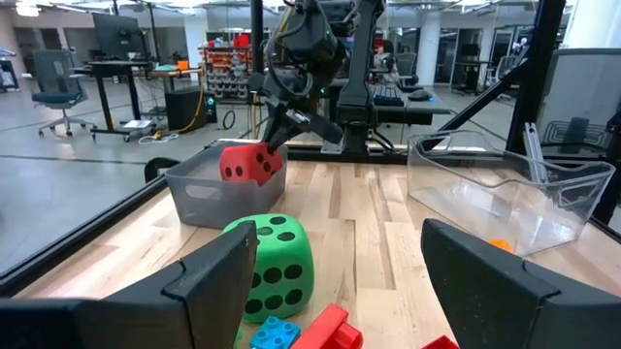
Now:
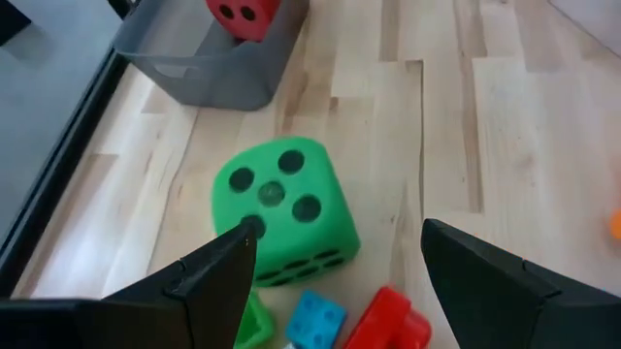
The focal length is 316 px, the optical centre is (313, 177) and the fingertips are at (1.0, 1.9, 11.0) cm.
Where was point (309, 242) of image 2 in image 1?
[286, 251]
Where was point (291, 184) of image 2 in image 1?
[277, 228]
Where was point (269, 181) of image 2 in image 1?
[263, 227]
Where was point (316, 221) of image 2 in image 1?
[291, 241]
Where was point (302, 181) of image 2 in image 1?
[284, 227]
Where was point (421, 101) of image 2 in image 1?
[354, 237]
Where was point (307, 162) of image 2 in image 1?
[287, 221]
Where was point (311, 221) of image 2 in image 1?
[288, 241]
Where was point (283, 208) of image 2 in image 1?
[271, 236]
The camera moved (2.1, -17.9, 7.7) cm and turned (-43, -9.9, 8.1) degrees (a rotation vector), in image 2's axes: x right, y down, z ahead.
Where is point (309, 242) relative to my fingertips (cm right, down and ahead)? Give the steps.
Same point in image 1: (286, 251)
Lens distortion: small
Corrected for the turn = (286, 251) rotated by (43, 9.9, -8.1) degrees = (336, -5)
Shift in y = -5 - 242 = -247 px
Pixels from centre = -5 - 177 = -182 px
Depth = (focal length · move down - pixels from centre · move ahead) / shift = (316 · (-17.9) - (-182) · 7.7) / (-247) = (-5656.4 - (-1401.4)) / (-247) = -4255 / (-247) = 17.2 cm
Right of the camera = (x - centre x) · depth / focal length = (309 - 313) · 17.2 / 316 = -0.2 cm
Down from the camera = (y - centre y) · depth / focal length = (242 - 177) · 17.2 / 316 = 3.5 cm
Offset = (right, down, depth) - fingertips = (-0.2, 3.5, 17.2) - (1.0, 1.9, 11.0) = (-1.2, 1.6, 6.2) cm
Between the fingers? no
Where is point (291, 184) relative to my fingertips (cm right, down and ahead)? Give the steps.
Same point in image 1: (277, 228)
Lens distortion: small
Corrected for the turn = (277, 228) rotated by (43, 9.9, -8.1) degrees = (322, -33)
Shift in y = -33 - 184 = -217 px
Pixels from centre = -33 - 177 = -210 px
Depth = (focal length · move down - pixels from centre · move ahead) / shift = (316 · (-17.9) - (-210) · 7.7) / (-217) = (-5656.4 - (-1617)) / (-217) = -4039.4 / (-217) = 18.6 cm
Right of the camera = (x - centre x) · depth / focal length = (291 - 313) · 18.6 / 316 = -1.3 cm
Down from the camera = (y - centre y) · depth / focal length = (184 - 177) · 18.6 / 316 = 0.4 cm
Offset = (right, down, depth) - fingertips = (-1.3, 0.4, 18.6) - (1.0, 1.9, 11.0) = (-2.3, -1.5, 7.6) cm
Between the fingers? no
